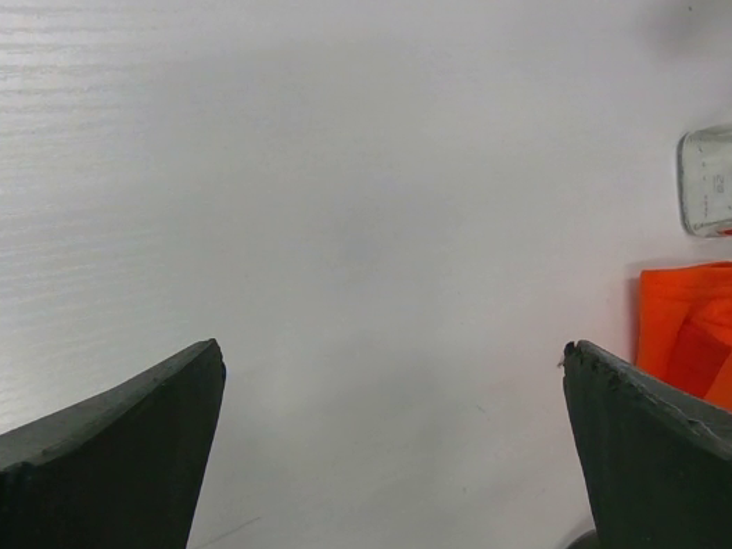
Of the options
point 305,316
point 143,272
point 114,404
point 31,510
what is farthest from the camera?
point 305,316

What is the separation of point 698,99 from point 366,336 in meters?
0.214

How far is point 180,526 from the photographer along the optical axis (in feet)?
0.400

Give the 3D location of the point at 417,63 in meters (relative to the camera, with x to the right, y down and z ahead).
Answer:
(0.020, -0.081, 0.230)

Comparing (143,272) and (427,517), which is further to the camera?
(427,517)

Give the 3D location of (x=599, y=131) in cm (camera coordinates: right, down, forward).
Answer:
(10.6, -6.5, 26.7)

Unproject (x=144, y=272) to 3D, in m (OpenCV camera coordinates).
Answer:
(-0.069, -0.001, 0.191)

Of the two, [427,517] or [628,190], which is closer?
[427,517]

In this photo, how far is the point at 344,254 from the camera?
0.715 feet

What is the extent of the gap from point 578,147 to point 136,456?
0.226 meters

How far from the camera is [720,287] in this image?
28.5 cm

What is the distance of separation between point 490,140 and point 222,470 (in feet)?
0.527

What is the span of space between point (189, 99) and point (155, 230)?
0.044 m

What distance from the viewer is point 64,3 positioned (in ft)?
0.599

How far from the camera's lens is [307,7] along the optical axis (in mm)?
212

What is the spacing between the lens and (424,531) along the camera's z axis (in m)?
0.231

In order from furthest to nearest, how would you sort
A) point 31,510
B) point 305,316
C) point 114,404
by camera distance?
point 305,316 → point 114,404 → point 31,510

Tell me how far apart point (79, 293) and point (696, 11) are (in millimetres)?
308

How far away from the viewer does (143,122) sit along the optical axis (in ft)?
0.627

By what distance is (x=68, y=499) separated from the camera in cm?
8.1

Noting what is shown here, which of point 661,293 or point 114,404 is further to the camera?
point 661,293

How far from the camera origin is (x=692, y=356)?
26.7cm

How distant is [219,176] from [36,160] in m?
0.052
